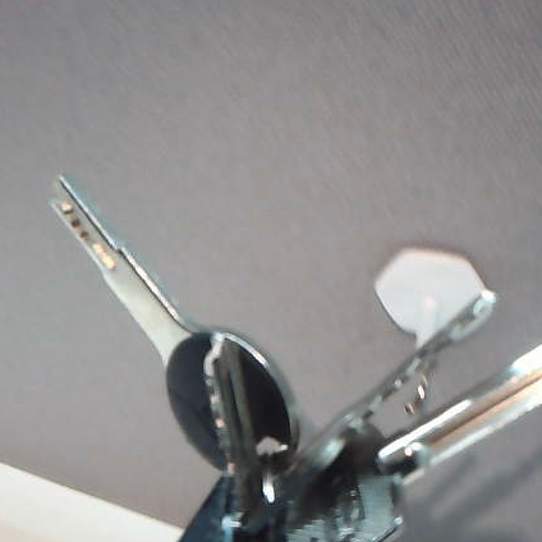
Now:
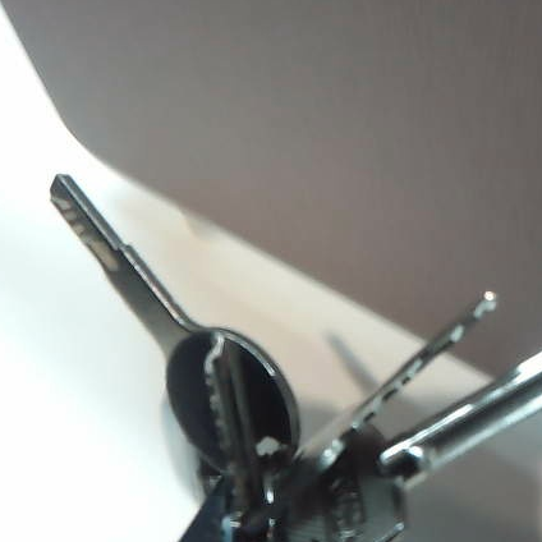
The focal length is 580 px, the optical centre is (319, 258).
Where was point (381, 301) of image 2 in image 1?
[85, 482]
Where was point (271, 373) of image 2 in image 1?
on the gripper
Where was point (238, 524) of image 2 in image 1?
on the gripper
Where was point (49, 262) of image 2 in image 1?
out of view
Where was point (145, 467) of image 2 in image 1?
out of view
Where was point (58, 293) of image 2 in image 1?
out of view
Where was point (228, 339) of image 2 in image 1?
on the gripper
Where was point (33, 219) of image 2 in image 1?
out of view
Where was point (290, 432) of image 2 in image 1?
on the gripper
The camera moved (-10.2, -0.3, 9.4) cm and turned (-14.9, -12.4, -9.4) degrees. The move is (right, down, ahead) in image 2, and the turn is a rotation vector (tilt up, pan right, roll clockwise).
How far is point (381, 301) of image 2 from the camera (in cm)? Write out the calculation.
Match in image 1: (85, 482)
Lens distortion: small
Without the rotation = (85, 482) rotated by (14.9, 12.4, 9.4) degrees = (212, 287)
Parallax in x = 212 - 381 = -169 px
Pixels from centre = 212 - 319 = -107 px
Depth = (focal length * move right - pixels from centre * move ahead) / parallax = (580 * (-10.2) - (-107) * 9.4) / (-169) = (-5916 - (-1005.8)) / (-169) = -4910.2 / (-169) = 29.1 cm
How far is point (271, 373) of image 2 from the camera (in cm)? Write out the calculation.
Match in image 1: it moves with the camera, so can't triangulate
Estimated depth ≈ 10.7 cm
